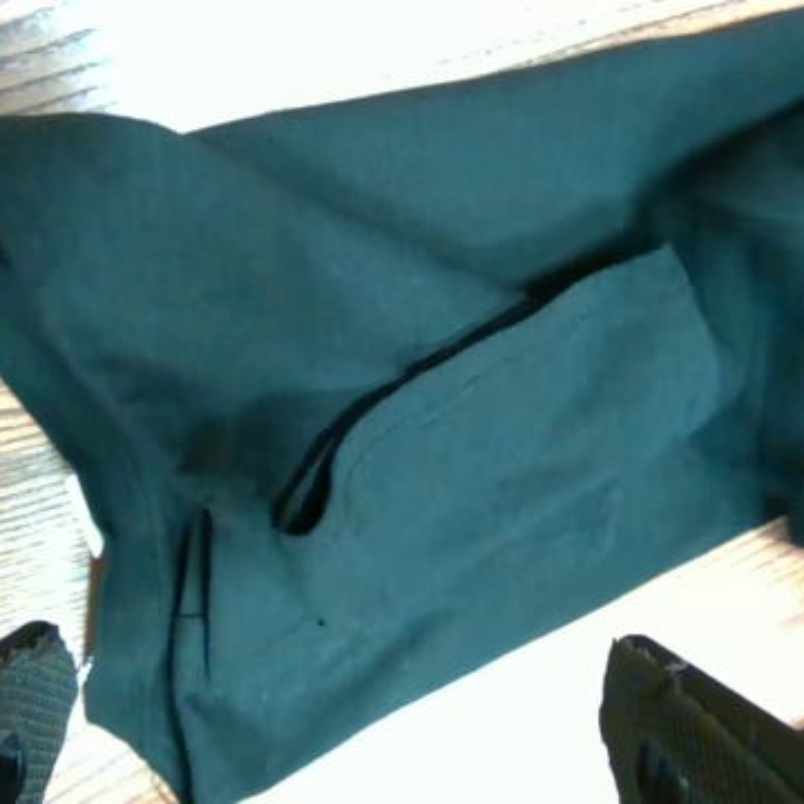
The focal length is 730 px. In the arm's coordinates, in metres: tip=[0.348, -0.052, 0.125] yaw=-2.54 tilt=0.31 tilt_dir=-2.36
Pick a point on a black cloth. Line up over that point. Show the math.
Black cloth: at (438, 345)
Spot straight below the gripper: (205, 355)
Error right in the image ≈ 0.074 m
Error up in the image ≈ -0.004 m
Image right, in the arm's axes = (cos(yaw), sin(yaw)) = (cos(-2.54), sin(-2.54)) = (-0.824, -0.566)
Image up, in the arm's axes = (-sin(yaw), cos(yaw)) = (0.566, -0.824)
Move = error right · image right + error up · image up = 0.074 · (-0.824, -0.566) + (-0.004) · (0.566, -0.824) = (-0.063, -0.039) m
Target = tip + move = (0.348, -0.052) + (-0.063, -0.039) = (0.285, -0.091) m
Distance to move = √((-0.063)² + (-0.039)²) = 0.074 m
Lined up already (within 0.02 m)? 0.074 ≥ 0.02, so no
